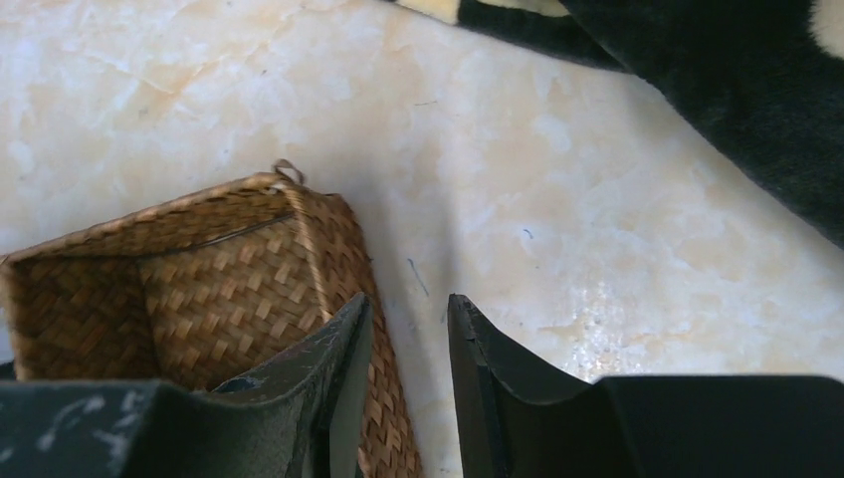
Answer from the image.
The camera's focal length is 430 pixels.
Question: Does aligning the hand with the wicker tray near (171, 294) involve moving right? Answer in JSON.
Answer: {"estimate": false}

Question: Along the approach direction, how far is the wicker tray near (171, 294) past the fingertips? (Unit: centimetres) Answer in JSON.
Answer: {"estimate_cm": 6.8}

